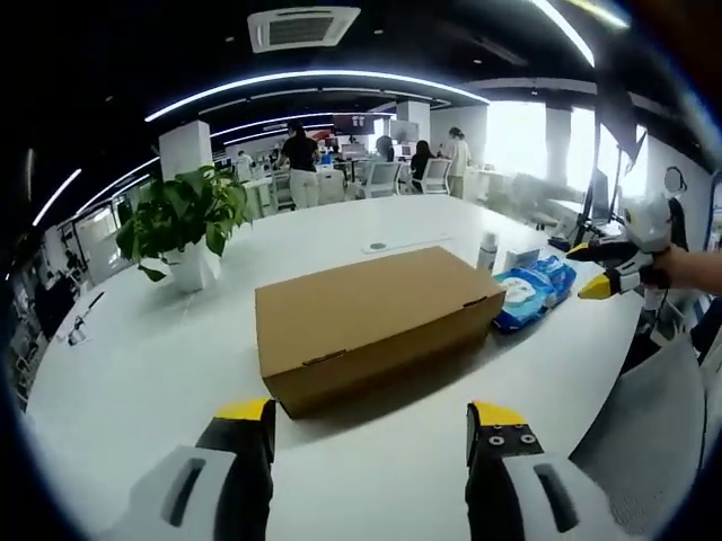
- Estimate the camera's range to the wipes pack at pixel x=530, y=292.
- 350 mm
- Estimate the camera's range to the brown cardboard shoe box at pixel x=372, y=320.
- 243 mm
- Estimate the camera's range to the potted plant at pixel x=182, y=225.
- 356 mm
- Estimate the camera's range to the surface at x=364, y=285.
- 297 mm
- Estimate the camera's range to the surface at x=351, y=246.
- 631 mm
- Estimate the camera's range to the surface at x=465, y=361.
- 301 mm
